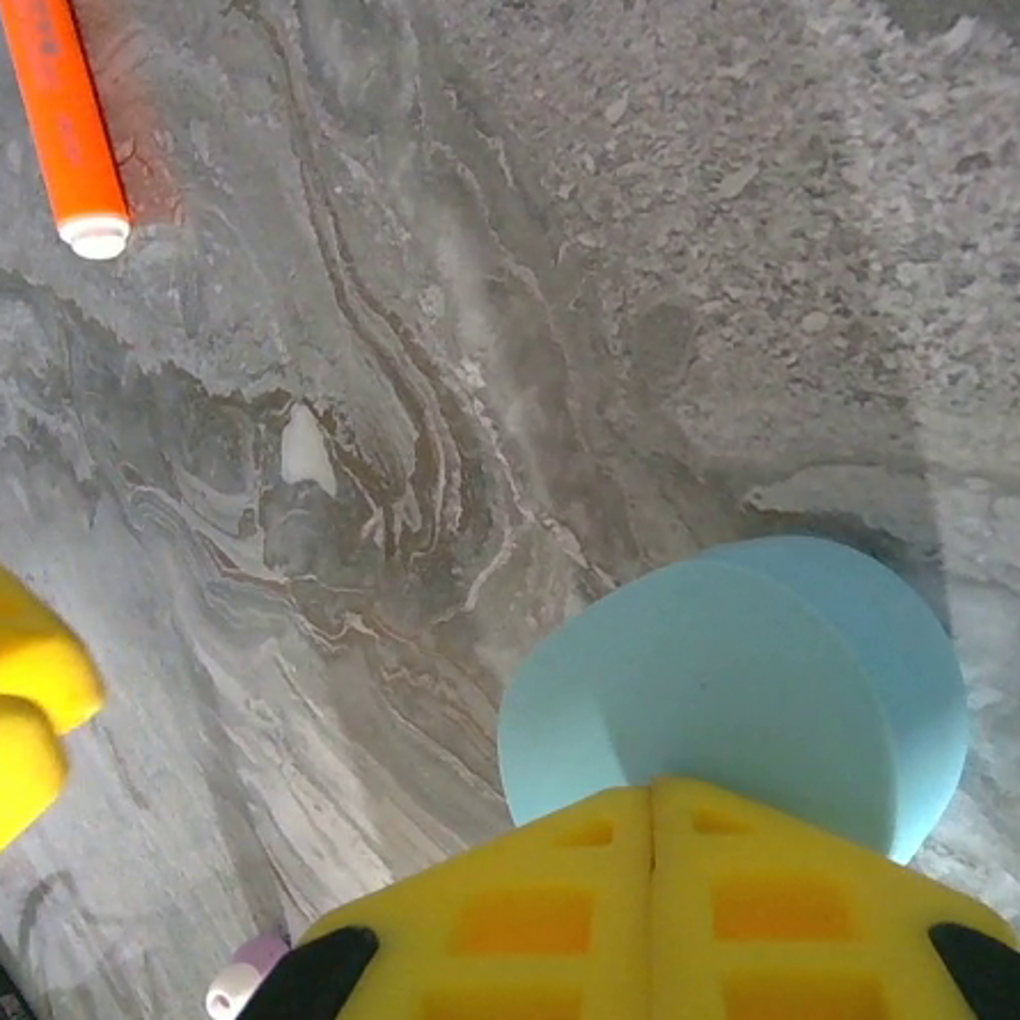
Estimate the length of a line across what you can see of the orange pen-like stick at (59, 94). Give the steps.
True span ≈ 1.7 cm
Endpoints: (23, 105), (95, 84)
Span in the image = √((95 - 23)² + (105 - 84)²) = 75 px
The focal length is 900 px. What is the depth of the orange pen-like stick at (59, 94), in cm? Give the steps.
Depth = focal length × true span / span in the image = 900 × 1.7 / 75 = 20.4 cm
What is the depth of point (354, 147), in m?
0.161
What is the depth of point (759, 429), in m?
0.113
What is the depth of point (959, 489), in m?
0.098
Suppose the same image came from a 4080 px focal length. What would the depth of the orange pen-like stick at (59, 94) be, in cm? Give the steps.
Depth = focal length × true span / span in the image = 4080 × 1.7 / 75 = 92.5 cm
